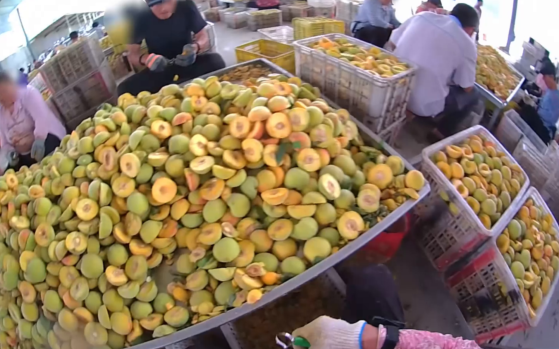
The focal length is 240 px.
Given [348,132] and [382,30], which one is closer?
[348,132]

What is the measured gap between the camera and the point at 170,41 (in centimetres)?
122.2

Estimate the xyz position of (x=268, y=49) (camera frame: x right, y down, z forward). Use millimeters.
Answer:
(-94, -1215, 2088)

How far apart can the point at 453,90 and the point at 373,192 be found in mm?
1275

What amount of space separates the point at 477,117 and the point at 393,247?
150.8cm

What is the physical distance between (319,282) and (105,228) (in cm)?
64.6

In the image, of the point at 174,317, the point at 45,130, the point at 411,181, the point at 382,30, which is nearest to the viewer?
the point at 174,317

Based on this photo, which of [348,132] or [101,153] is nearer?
[101,153]

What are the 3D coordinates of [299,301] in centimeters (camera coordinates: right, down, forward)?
(7.3, 41.8, 70.4)

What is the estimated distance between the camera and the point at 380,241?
83.2 centimetres

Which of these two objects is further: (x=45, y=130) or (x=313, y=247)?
(x=45, y=130)

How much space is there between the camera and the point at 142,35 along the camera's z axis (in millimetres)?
1180

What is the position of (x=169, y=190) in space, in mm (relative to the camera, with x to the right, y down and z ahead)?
(-274, 39, 547)

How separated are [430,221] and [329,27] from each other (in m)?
2.001

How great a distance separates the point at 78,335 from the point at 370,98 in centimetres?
121.2

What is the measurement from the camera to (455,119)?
1317mm

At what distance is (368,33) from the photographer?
2.128 m

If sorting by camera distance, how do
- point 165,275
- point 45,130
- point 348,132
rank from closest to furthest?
point 165,275 < point 348,132 < point 45,130

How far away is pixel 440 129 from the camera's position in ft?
4.696

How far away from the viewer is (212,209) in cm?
56.9

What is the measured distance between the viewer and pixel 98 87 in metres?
1.367

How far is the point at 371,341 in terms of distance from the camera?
28.8 cm

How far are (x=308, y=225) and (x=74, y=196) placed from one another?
2.093 ft
